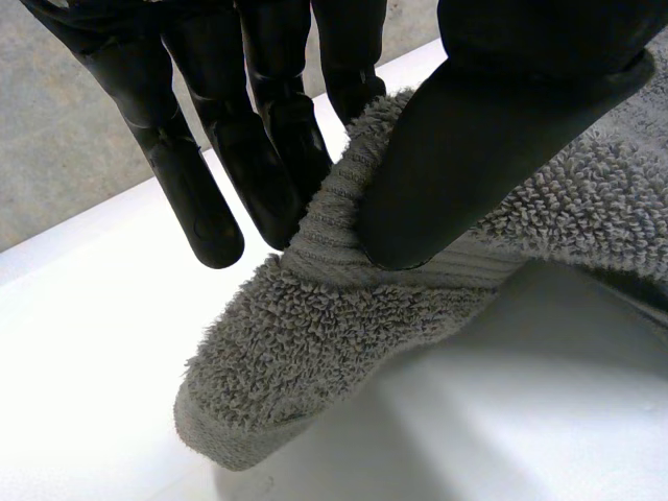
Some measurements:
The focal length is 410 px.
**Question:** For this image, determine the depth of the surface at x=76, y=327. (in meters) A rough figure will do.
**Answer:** Its depth is about 0.32 m.

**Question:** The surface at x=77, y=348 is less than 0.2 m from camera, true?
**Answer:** No.

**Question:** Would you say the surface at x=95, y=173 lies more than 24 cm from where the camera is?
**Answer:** Yes.

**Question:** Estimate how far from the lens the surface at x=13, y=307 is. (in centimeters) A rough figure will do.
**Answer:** Approximately 40 cm.

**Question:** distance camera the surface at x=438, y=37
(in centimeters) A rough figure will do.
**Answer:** Depth: 74 cm.

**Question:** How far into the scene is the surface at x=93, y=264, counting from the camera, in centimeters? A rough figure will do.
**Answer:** Approximately 41 cm.

